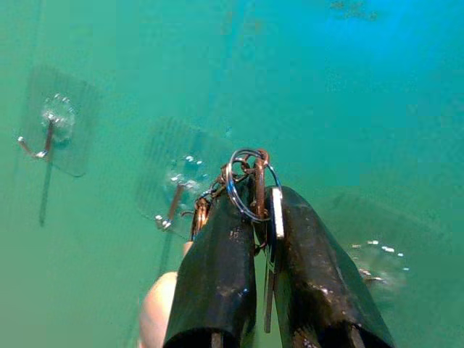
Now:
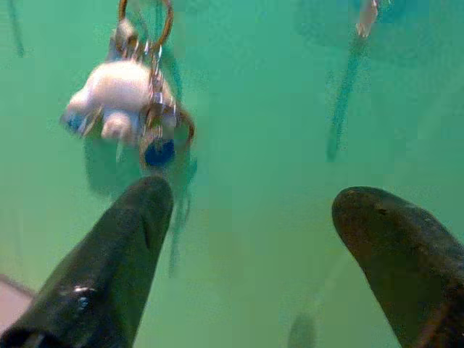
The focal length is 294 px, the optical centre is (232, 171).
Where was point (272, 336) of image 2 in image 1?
out of view
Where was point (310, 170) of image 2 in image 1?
out of view
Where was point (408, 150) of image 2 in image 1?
out of view
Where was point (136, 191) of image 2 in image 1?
on the gripper
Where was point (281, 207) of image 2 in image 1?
out of view
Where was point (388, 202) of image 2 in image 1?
on the gripper
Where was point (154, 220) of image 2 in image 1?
on the gripper
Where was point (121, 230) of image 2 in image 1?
on the gripper
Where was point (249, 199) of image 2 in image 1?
out of view
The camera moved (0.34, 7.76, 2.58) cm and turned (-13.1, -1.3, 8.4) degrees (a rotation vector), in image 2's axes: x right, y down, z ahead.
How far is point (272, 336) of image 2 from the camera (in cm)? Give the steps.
Same point in image 1: out of view, so can't triangulate
Estimated depth ≈ 18.0 cm
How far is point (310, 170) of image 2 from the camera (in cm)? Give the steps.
Same point in image 1: out of view, so can't triangulate
Estimated depth ≈ 13.1 cm
